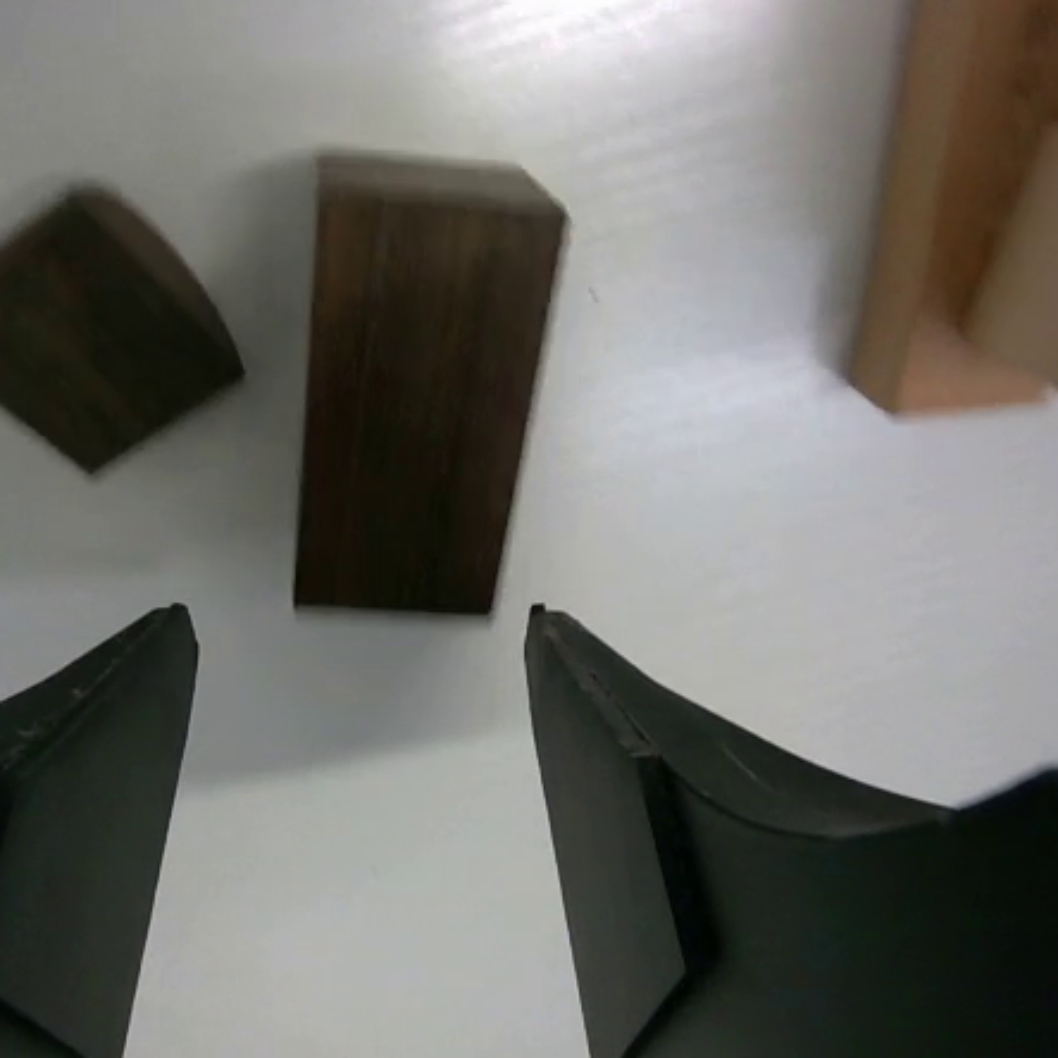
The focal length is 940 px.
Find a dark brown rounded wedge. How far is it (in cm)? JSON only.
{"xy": [77, 325], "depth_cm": 12.5}
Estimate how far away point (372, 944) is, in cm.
21.5
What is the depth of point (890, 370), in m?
0.14
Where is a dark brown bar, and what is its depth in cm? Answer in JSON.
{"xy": [427, 418], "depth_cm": 12.1}
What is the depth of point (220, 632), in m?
0.17
